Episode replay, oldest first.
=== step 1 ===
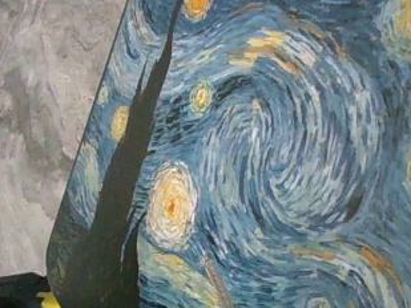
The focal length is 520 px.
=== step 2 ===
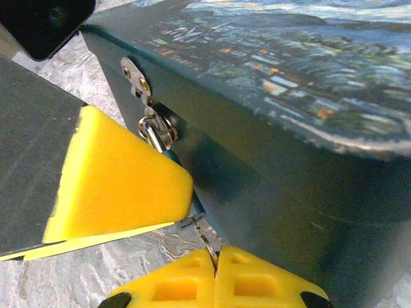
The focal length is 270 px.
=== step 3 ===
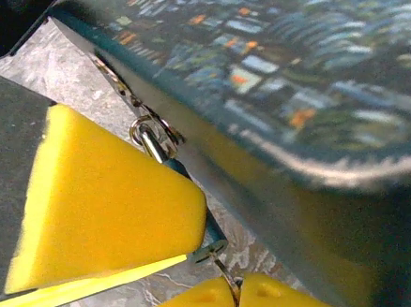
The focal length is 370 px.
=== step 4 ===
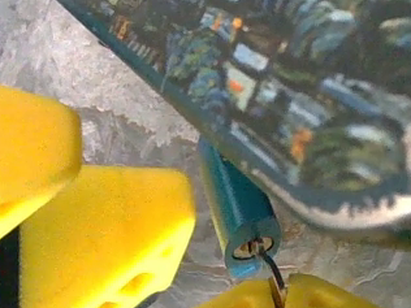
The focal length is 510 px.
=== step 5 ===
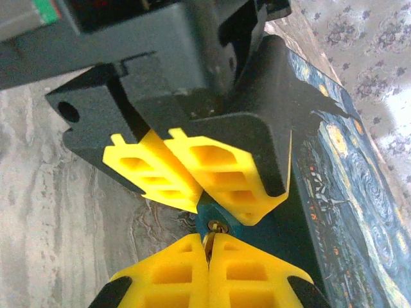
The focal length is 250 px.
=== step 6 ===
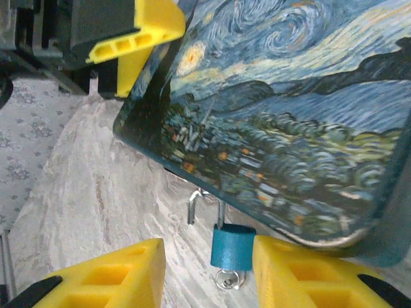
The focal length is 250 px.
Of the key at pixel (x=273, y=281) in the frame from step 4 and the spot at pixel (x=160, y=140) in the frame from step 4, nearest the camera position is the key at pixel (x=273, y=281) in the frame from step 4.
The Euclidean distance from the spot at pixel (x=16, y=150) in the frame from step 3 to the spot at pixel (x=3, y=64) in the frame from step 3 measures 22 inches.
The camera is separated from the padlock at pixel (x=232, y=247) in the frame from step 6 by 5 inches.
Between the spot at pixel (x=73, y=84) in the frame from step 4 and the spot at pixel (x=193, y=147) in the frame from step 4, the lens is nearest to the spot at pixel (x=193, y=147) in the frame from step 4.
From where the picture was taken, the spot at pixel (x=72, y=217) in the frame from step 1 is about 7 inches away.
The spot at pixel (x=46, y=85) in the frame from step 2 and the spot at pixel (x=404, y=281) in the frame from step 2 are 6 inches apart.
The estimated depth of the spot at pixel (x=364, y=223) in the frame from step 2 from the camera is 2 inches.
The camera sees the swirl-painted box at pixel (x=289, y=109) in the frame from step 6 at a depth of 3 inches.
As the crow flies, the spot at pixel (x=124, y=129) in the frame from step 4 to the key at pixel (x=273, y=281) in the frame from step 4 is 7 inches.
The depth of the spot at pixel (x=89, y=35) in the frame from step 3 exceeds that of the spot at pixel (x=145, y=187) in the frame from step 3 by 1 inch.
